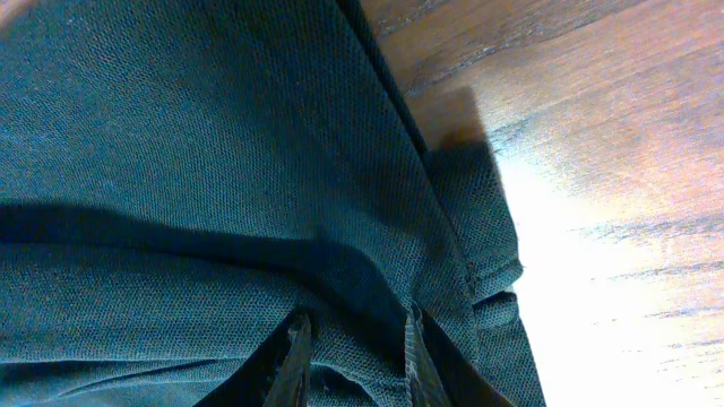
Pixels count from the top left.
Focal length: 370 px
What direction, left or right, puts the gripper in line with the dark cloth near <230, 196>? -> left
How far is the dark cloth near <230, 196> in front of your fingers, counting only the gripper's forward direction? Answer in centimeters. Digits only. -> 2.0
